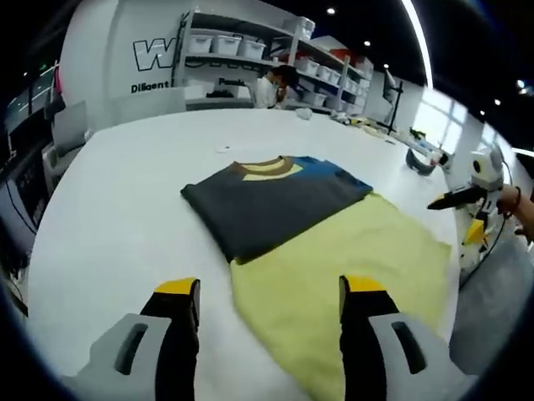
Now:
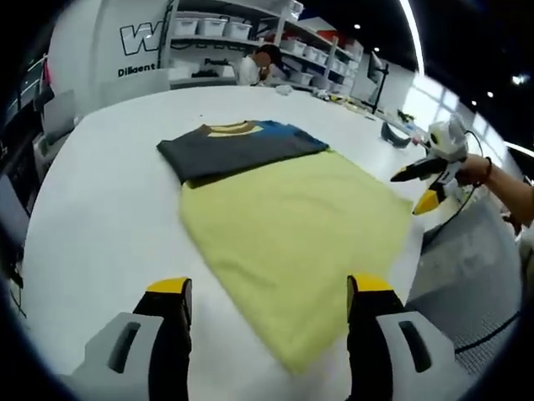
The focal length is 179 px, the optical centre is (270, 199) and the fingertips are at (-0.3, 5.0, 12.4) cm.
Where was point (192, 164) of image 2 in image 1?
[232, 226]
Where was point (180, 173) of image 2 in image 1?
[220, 239]
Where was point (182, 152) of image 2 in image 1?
[216, 205]
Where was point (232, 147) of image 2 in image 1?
[274, 197]
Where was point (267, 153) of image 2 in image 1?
[316, 205]
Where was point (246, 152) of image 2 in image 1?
[292, 204]
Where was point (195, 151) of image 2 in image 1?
[232, 203]
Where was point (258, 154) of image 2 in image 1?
[306, 207]
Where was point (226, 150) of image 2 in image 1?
[269, 202]
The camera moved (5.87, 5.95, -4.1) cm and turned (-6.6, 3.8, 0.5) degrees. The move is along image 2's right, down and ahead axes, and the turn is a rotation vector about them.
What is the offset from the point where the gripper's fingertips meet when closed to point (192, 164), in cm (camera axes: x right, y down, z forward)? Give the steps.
Match in image 1: (232, 226)
Lens distortion: too large to triangulate
Depth by eye ≈ 24.1 cm
Right of the camera ≈ -11.4 cm
Down from the camera ≈ -5.1 cm
Offset = (right, down, depth) - fingertips = (-11.4, -5.1, 24.1) - (-0.3, 5.0, 12.4) = (-11.1, -10.1, 11.7) cm
Between the fingers? no
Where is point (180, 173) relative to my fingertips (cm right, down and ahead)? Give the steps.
Match in image 1: (220, 239)
Lens distortion: too large to triangulate
Depth by eye ≈ 22.1 cm
Right of the camera ≈ -12.3 cm
Down from the camera ≈ -3.6 cm
Offset = (right, down, depth) - fingertips = (-12.3, -3.6, 22.1) - (-0.3, 5.0, 12.4) = (-12.0, -8.6, 9.7) cm
Between the fingers? no
